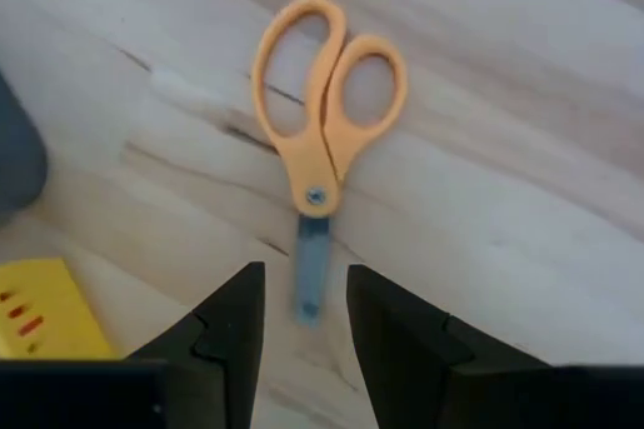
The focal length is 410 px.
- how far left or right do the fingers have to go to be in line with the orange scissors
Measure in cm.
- About 0.9 cm right.
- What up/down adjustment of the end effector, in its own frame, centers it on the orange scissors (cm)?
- Move 2.3 cm up.
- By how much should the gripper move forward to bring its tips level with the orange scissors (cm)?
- 5.5 cm along the approach axis.
